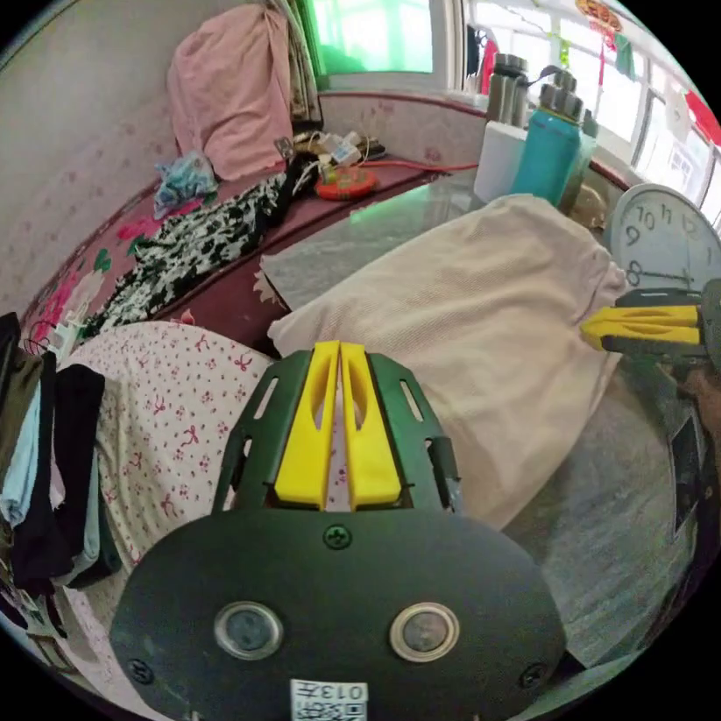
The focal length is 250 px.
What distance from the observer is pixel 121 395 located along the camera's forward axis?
0.204 meters

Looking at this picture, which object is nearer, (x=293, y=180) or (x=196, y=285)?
(x=196, y=285)

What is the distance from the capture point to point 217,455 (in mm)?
173

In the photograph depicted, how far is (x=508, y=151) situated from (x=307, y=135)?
3.094 ft

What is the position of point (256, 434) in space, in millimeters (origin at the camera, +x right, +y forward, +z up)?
(-33, 74, -24)

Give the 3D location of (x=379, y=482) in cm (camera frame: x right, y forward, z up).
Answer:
(0.6, 6.6, -3.5)

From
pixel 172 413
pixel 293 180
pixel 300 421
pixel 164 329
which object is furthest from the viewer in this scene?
pixel 293 180

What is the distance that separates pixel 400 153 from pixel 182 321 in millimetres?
747

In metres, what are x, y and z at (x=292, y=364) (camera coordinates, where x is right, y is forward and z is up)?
(-0.029, 0.100, -0.002)

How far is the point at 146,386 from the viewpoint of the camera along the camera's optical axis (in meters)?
0.207

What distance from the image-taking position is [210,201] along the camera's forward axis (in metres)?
0.594

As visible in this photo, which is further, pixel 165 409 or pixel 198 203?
pixel 198 203

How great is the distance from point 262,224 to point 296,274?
298mm

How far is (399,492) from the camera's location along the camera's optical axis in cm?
6.4

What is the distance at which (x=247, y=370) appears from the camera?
20.7 centimetres

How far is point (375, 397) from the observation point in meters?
0.092

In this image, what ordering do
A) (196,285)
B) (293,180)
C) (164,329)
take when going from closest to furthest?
(164,329)
(196,285)
(293,180)

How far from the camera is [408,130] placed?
0.507 m

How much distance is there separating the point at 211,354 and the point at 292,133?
3.188ft

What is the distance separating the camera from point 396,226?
0.840ft

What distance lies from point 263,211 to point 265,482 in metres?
0.534

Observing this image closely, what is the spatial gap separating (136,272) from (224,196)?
39.3 centimetres

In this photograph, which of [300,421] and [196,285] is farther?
[196,285]
